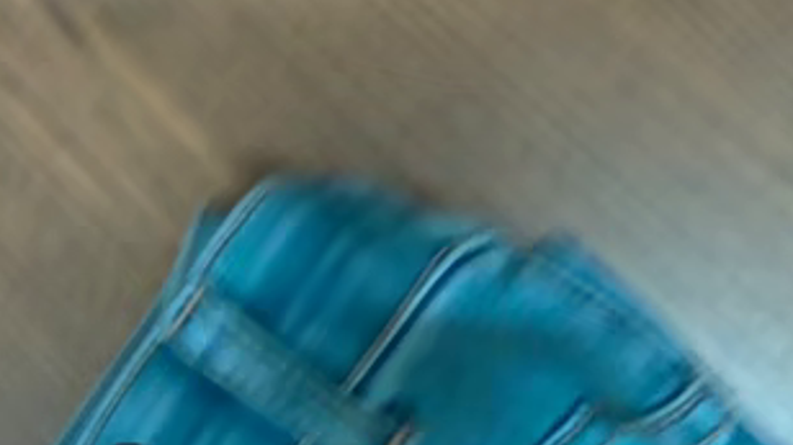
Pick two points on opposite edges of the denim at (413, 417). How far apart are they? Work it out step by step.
Actual size ≈ 18.6 cm
Opposite edges: (75, 417), (735, 417)
Size in the image = 735 - 75 = 660 px
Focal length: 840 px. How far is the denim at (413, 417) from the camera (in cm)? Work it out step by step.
Depth = focal length · actual size / size in the image = 840 · 18.6 / 660 = 23.7 cm
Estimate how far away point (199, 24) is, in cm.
24.9
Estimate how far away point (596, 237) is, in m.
0.245
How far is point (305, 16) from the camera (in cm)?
25.0
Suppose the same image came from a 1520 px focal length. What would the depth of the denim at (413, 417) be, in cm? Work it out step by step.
Depth = focal length · actual size / size in the image = 1520 · 18.6 / 660 = 42.8 cm
